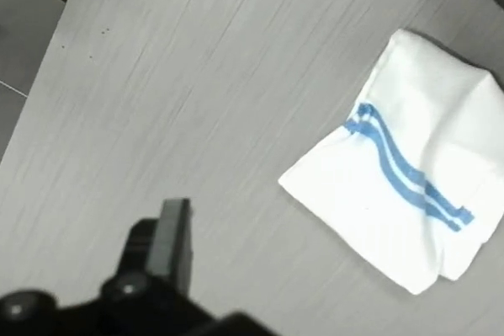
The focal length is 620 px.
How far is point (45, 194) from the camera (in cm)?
53.9
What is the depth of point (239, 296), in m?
0.562
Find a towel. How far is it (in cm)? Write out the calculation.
Position in the image: (411, 178)
Endpoints: (354, 103), (497, 226)
Size in pixels = √((497 − 354)² + (226 − 103)²) = 189 px
Real size ≈ 14.8 cm
Depth = focal length × real size ÷ size in pixels = 620 × 14.8 ÷ 189 = 48.6 cm
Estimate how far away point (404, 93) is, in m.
0.427
